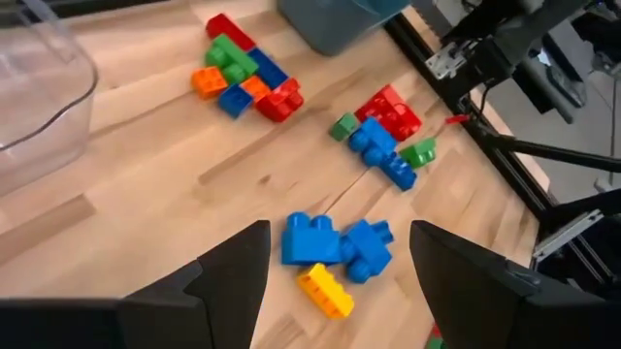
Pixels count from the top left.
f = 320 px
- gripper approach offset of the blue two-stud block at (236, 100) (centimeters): 30.5
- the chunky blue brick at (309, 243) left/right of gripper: left
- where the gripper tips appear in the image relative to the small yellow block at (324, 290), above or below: above
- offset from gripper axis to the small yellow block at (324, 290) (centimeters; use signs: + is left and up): [-0.1, -17.8]
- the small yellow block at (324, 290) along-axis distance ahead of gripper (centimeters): 18.4
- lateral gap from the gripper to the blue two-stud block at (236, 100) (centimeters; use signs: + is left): 10.8
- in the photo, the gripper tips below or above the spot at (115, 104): below
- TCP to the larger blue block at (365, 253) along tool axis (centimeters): 23.8
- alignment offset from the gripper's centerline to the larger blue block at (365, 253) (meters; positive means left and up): [-0.053, -0.166]
